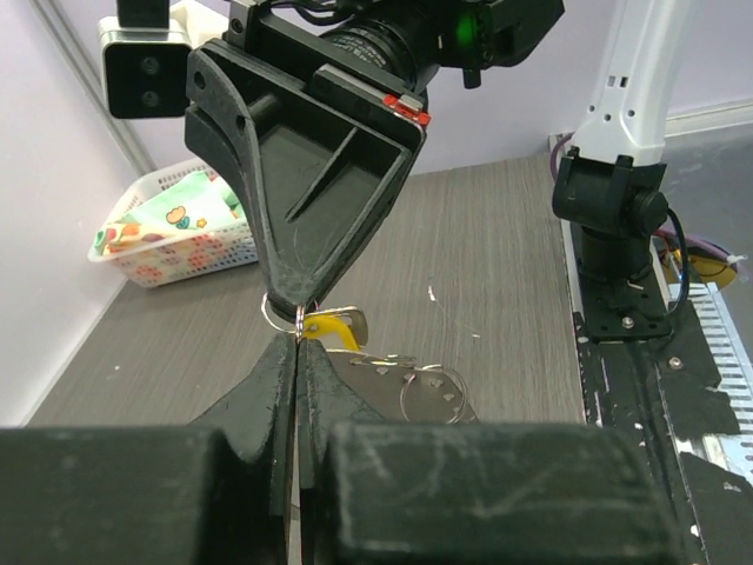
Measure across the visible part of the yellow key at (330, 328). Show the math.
Real size ≈ 1.8 cm
Opposite edges: (304, 322), (354, 335)
Size in the image = √((354 - 304)² + (335 - 322)²) = 52 px
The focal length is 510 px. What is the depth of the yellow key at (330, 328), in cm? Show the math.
Depth = focal length × real size / size in the image = 510 × 1.8 / 52 = 17.7 cm
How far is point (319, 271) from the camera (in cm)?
17.1
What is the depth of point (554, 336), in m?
0.520
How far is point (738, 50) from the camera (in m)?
0.638
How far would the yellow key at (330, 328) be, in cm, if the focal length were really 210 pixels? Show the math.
Depth = focal length × real size / size in the image = 210 × 1.8 / 52 = 7.3 cm
